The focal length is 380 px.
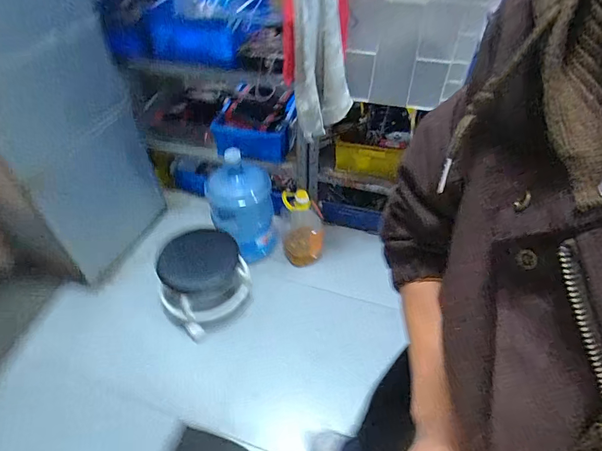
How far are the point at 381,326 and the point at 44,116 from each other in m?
1.40

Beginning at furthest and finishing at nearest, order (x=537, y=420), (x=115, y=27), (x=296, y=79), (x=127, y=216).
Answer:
(x=127, y=216)
(x=115, y=27)
(x=296, y=79)
(x=537, y=420)

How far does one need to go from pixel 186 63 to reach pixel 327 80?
23.55 inches

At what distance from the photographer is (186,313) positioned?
1.30 metres

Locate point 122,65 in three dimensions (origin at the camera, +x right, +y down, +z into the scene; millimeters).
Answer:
(-621, -555, 1315)

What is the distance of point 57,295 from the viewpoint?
1428mm

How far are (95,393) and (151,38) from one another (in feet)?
3.74

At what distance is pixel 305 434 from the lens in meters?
1.12

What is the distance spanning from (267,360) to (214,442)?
0.956 ft

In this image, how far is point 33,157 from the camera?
1.39 m

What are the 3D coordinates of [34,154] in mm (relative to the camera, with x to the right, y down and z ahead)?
(-975, -259, 1385)

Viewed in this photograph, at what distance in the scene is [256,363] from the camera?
4.227ft

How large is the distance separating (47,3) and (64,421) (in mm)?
1189

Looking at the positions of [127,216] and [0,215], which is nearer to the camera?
[0,215]

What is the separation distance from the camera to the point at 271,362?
1.29 metres

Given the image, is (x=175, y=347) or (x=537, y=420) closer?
(x=537, y=420)

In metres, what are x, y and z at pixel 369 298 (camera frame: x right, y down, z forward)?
(0.257, 0.277, 1.430)

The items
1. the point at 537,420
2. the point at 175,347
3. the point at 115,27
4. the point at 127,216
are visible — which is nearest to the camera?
the point at 537,420

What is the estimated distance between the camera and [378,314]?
137.9cm

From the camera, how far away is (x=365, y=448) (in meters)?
1.07

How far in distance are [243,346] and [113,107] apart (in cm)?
101.2

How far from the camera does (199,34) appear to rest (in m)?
1.23
